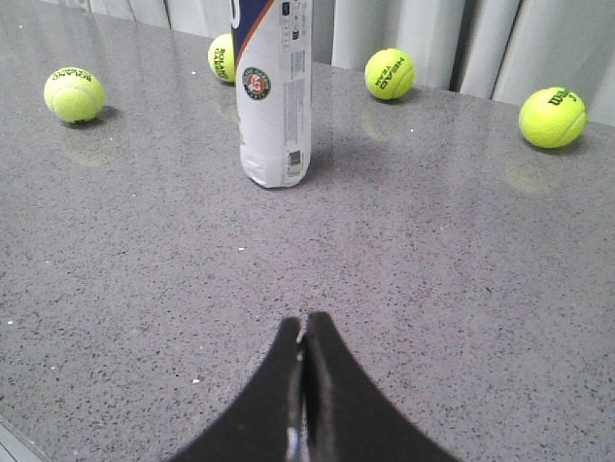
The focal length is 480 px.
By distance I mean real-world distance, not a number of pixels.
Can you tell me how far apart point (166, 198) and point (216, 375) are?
223 mm

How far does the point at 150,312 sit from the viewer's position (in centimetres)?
37.7

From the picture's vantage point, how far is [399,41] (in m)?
0.698

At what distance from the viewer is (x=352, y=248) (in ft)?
1.411

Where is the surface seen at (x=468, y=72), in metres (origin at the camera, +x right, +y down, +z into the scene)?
(0.224, -0.220, 0.665)

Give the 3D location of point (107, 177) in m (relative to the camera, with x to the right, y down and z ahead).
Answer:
(-0.219, -0.059, 0.525)

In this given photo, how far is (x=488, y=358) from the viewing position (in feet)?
1.118

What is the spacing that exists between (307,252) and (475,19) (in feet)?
1.395

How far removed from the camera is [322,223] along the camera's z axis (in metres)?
0.458

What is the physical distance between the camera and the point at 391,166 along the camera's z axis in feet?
1.751

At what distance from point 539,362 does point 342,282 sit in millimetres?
153

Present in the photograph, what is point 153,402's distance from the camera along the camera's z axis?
31.9cm

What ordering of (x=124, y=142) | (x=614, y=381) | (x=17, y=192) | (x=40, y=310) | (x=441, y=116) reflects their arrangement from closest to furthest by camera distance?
(x=614, y=381), (x=40, y=310), (x=17, y=192), (x=124, y=142), (x=441, y=116)

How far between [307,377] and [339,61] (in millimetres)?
728

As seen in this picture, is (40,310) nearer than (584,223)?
Yes

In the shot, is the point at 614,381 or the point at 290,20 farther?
the point at 290,20

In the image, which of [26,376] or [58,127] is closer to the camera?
[26,376]

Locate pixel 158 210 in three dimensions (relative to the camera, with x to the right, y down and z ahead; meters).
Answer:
(-0.148, -0.020, 0.477)

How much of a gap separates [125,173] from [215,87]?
24.0 centimetres

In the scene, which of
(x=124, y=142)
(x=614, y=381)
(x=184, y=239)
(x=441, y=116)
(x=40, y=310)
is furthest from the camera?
(x=441, y=116)

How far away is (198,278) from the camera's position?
0.404m

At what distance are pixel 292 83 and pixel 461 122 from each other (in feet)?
0.909

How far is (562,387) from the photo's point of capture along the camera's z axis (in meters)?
0.323
